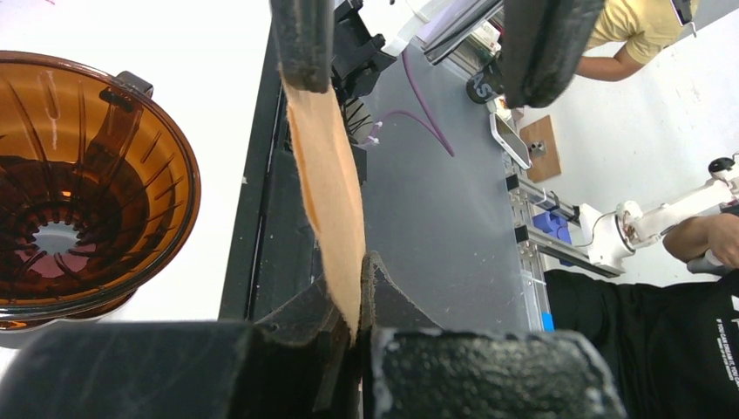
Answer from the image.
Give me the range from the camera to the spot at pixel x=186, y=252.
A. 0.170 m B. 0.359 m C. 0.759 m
B
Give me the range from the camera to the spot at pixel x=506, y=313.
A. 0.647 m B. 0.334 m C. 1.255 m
A
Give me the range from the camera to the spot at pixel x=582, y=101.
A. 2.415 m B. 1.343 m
A
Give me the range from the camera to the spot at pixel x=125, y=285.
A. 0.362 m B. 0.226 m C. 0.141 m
C
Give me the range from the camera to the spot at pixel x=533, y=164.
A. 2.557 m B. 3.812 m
A
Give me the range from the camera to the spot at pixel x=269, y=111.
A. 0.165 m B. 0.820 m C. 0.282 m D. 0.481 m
D
